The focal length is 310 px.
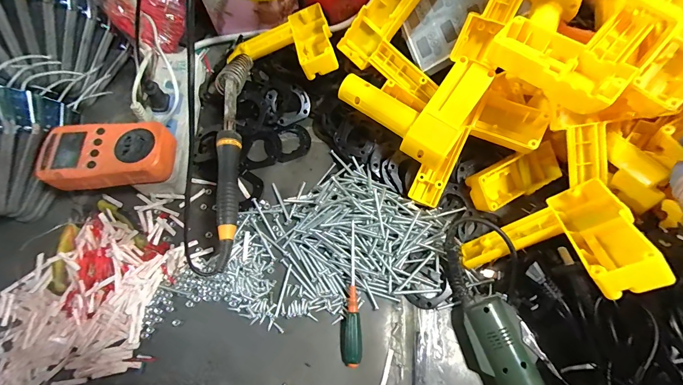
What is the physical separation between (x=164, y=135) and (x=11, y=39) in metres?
0.20

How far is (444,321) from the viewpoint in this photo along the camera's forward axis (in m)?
0.34

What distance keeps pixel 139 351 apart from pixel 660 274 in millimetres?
446

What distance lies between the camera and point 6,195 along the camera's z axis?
330 millimetres

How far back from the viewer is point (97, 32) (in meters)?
0.42

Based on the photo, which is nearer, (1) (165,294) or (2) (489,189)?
(1) (165,294)

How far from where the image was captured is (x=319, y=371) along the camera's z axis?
0.32m

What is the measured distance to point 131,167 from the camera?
1.069 feet

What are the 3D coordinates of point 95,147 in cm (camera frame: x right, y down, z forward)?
(-26.3, -4.8, 33.6)

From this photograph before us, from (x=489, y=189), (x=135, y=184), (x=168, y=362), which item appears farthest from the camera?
(x=489, y=189)

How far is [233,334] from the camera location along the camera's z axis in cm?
32.7

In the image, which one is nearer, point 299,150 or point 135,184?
point 135,184

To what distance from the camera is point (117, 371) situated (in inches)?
12.09

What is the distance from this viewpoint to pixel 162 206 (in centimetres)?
37.7

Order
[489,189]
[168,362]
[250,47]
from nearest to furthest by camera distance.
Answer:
[168,362] < [489,189] < [250,47]

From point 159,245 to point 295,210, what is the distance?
0.516ft

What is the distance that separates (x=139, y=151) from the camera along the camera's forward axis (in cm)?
33.5

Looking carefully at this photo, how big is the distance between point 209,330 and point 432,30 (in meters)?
0.43

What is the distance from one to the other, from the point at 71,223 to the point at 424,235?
392 millimetres

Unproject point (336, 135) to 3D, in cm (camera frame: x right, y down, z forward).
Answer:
(-0.6, -7.3, 40.5)

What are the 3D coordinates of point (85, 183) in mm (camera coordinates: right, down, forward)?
(-271, -9, 333)

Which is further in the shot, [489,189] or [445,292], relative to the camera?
[489,189]

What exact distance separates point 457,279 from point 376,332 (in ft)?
0.34
